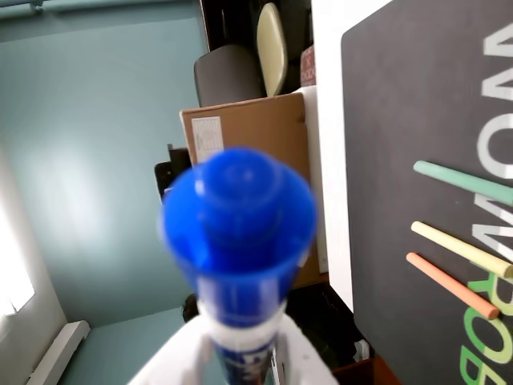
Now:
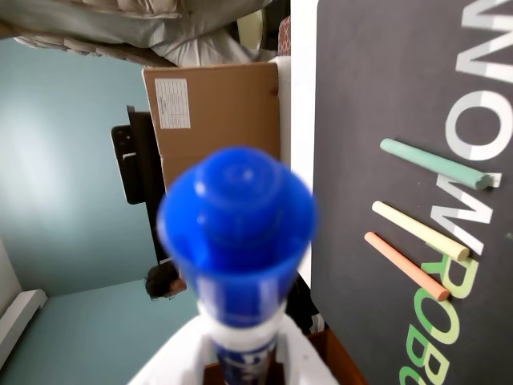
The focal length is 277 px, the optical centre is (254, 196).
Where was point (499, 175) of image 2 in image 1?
out of view
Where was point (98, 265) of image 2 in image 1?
[137, 294]
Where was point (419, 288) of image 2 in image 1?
[468, 307]
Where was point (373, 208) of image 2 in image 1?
[413, 229]
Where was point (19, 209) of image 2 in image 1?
[65, 243]
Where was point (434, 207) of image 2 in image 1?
[474, 225]
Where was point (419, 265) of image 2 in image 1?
[466, 284]
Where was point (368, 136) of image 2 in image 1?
[400, 159]
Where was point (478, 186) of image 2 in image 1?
out of view
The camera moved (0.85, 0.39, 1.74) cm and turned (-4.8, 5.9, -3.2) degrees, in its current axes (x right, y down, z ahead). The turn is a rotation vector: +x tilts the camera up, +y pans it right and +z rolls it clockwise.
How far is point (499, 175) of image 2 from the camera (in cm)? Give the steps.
Match in image 1: out of view, so can't triangulate
Depth by eye: about 14.6 cm
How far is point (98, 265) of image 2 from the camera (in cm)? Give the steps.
Match in image 1: (137, 294)
Lens distortion: small
Without the rotation = (137, 294) rotated by (4.8, -5.9, 3.2) degrees = (100, 265)
Disparity in x = 100 - 98 = 2 px, too small to triangulate
Depth by eye: about 263.1 cm
